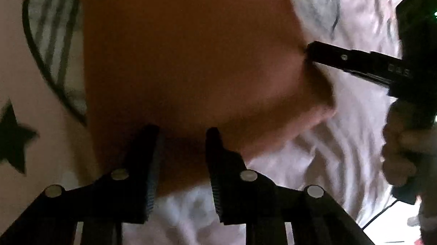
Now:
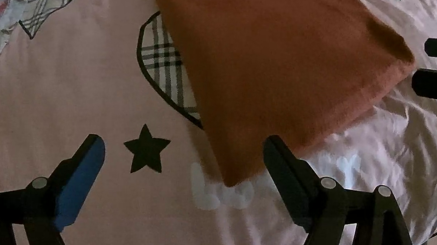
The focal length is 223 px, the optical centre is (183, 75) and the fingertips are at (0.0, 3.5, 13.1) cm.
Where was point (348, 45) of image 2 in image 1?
[277, 70]
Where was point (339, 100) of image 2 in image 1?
[253, 124]
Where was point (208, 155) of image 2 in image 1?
[86, 164]
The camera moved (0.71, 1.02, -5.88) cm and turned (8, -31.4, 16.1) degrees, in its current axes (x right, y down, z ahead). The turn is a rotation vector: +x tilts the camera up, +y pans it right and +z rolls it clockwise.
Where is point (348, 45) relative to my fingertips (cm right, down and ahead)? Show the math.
In image 1: (277, 70)
Lens distortion: too large to triangulate
Depth by eye ≈ 17.3 cm
Right of the camera ≈ 16.1 cm
Down from the camera ≈ -2.9 cm
Offset = (right, down, depth) - fingertips = (16.1, -2.9, 17.3) - (0.0, 3.5, 13.1) = (16.1, -6.4, 4.2) cm
Between the fingers? no
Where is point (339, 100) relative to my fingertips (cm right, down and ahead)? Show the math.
In image 1: (253, 124)
Lens distortion: too large to triangulate
Depth by eye ≈ 15.5 cm
Right of the camera ≈ 13.2 cm
Down from the camera ≈ 2.1 cm
Offset = (right, down, depth) - fingertips = (13.2, 2.1, 15.5) - (0.0, 3.5, 13.1) = (13.2, -1.4, 2.4) cm
Between the fingers? no
